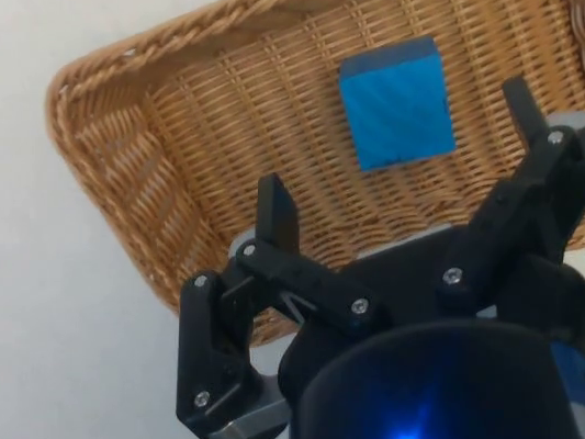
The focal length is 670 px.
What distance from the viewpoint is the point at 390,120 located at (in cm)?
33.5

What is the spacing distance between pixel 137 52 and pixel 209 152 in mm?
87

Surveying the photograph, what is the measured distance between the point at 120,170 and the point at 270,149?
8.8cm

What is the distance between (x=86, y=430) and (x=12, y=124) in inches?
10.15

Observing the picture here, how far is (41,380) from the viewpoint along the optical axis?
52.5cm

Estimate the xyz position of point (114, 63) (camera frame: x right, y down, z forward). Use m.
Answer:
(-0.089, -0.078, 0.341)

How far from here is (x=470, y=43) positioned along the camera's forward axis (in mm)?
367

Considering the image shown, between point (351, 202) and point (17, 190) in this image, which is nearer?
point (351, 202)

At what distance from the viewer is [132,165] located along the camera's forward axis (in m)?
0.389

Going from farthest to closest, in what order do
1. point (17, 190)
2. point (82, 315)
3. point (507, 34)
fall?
point (82, 315) > point (17, 190) > point (507, 34)

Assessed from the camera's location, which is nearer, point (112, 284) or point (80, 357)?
point (112, 284)

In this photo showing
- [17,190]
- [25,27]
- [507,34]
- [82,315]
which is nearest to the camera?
[507,34]

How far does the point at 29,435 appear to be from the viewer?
55.4 cm

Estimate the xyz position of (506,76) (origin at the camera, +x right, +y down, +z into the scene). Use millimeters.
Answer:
(120, -80, 374)

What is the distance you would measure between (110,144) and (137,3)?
0.267 ft

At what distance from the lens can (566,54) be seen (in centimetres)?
36.6

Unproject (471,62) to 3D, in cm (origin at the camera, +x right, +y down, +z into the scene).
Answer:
(9.9, -8.7, 37.1)

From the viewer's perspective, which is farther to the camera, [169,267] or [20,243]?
[20,243]

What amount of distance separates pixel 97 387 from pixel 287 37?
1.023 feet

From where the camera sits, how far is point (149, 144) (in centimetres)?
40.1

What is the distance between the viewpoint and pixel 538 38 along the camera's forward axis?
14.30 inches

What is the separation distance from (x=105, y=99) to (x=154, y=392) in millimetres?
248

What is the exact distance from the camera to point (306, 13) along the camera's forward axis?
0.365 metres
